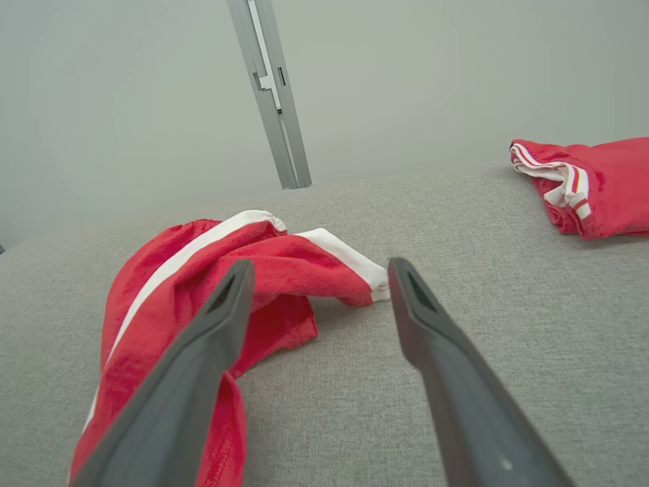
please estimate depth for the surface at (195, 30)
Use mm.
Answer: 642 millimeters
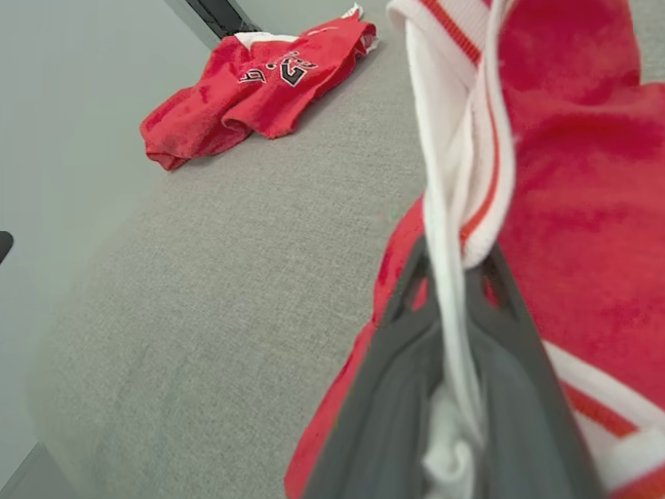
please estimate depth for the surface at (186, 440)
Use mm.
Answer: 307 millimeters
